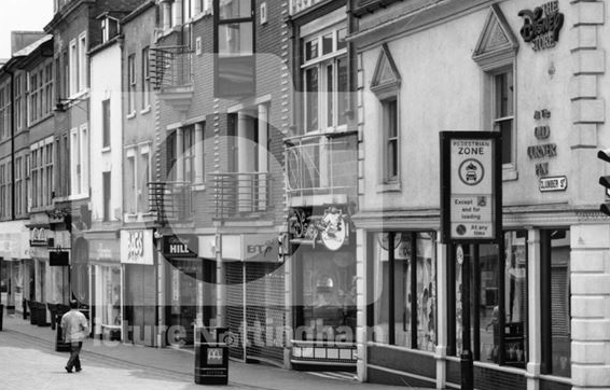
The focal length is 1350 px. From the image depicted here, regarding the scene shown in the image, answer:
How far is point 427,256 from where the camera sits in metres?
23.4

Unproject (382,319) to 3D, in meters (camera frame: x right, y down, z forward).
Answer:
(1.46, 2.36, 25.75)

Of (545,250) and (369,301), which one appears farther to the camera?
(369,301)

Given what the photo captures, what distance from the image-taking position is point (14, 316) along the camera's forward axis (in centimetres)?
6476

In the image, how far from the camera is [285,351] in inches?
1198

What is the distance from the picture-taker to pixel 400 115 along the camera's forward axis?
2416 cm

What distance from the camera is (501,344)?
20642 mm

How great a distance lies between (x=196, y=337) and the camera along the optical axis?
1363 inches

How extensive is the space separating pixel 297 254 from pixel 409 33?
24.6ft

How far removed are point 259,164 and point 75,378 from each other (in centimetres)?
765

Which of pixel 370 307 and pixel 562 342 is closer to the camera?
pixel 562 342

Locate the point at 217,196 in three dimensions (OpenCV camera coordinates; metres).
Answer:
(-2.15, 0.04, 33.09)

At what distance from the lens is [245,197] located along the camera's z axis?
3228cm

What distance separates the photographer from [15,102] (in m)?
64.0

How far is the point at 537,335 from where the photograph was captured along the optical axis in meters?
19.5

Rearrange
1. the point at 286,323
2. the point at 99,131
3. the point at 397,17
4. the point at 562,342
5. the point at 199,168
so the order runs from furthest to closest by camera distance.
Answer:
the point at 99,131
the point at 199,168
the point at 286,323
the point at 397,17
the point at 562,342

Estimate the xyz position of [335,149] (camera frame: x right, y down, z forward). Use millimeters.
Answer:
(609, -912, 27055)

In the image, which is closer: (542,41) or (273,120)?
(542,41)

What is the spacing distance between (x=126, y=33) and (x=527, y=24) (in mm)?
25602

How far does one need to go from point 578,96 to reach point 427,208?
525 centimetres

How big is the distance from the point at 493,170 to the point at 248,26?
13997mm

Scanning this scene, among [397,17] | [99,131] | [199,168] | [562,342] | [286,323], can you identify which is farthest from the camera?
[99,131]

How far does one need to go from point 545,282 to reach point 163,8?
73.6 feet
